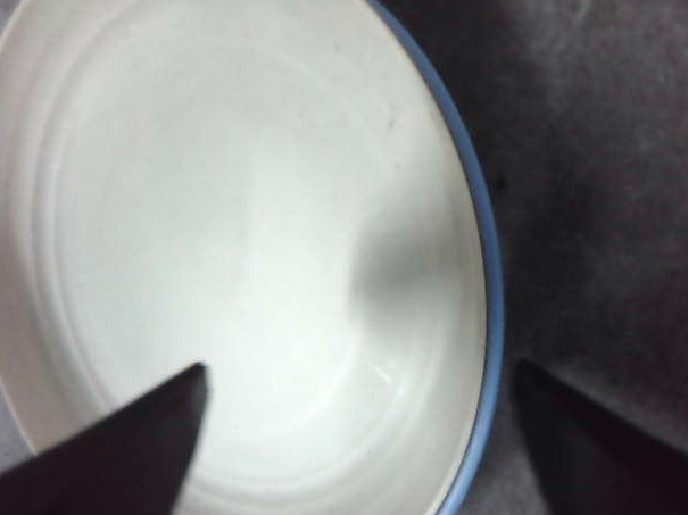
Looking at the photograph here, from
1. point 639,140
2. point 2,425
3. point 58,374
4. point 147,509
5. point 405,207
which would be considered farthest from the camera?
point 2,425

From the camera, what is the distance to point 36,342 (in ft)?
0.747

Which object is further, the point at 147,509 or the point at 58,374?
the point at 58,374

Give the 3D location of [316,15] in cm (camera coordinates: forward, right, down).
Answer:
(13.9, -0.7, -6.5)

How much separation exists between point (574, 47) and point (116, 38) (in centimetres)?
15.2

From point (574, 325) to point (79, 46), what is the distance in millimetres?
194

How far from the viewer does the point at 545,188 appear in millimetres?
130

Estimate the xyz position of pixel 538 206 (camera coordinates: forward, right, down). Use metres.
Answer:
(0.131, 0.050, -0.013)

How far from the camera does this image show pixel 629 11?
116 mm

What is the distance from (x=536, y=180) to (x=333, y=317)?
7.1 centimetres

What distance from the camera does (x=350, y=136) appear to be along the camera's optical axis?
14.6 centimetres

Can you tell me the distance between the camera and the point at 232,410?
0.610 feet

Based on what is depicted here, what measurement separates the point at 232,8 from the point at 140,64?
0.049m

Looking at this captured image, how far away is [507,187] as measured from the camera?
135mm

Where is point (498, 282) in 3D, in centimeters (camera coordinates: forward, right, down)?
(12.2, 3.7, 0.6)

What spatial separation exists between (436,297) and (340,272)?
0.106 ft

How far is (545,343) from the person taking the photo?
0.437ft

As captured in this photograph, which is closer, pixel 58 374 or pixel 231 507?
pixel 231 507

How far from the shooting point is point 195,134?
0.597 feet

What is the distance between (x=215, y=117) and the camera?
0.577ft

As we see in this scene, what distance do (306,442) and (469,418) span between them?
0.203 ft

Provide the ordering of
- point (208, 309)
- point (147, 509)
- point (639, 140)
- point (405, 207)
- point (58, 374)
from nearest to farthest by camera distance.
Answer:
point (147, 509) < point (639, 140) < point (405, 207) < point (208, 309) < point (58, 374)

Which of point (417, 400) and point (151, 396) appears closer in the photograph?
point (151, 396)
